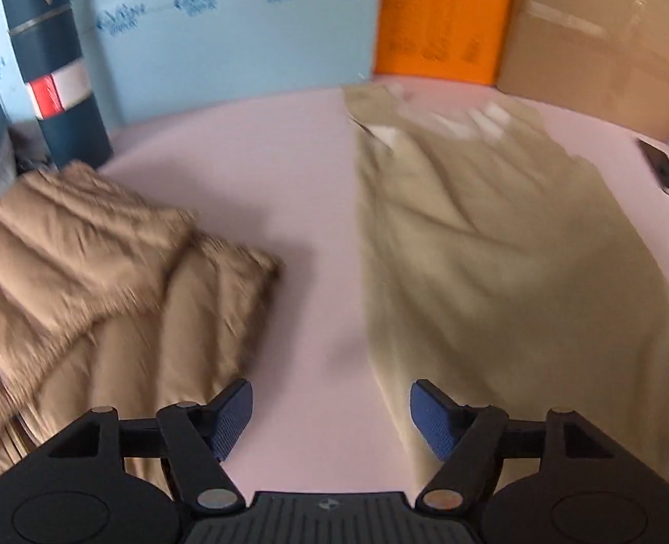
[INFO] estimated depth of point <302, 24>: 0.347 metres.
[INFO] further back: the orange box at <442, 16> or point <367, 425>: The orange box at <442, 16>.
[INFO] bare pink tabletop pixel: <277, 176>
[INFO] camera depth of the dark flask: 0.222 metres.
